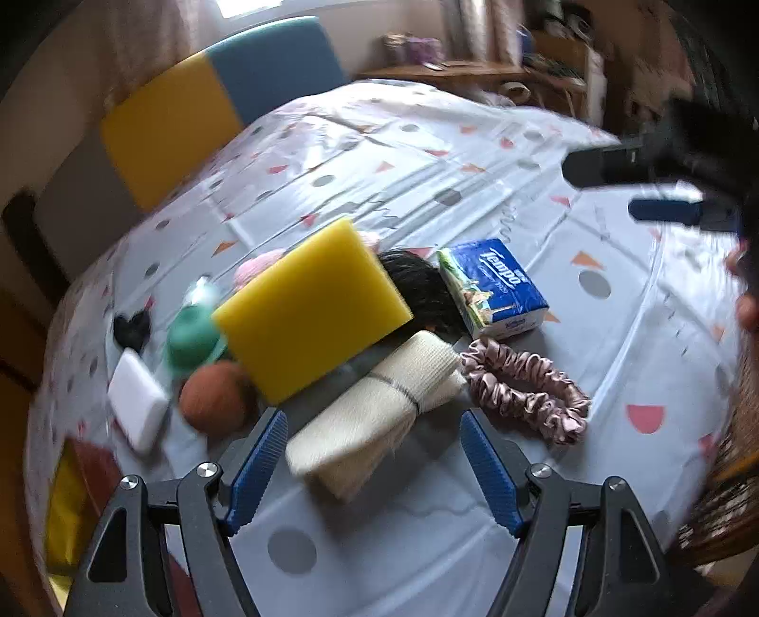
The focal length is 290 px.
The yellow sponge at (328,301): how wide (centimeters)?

6.8 cm

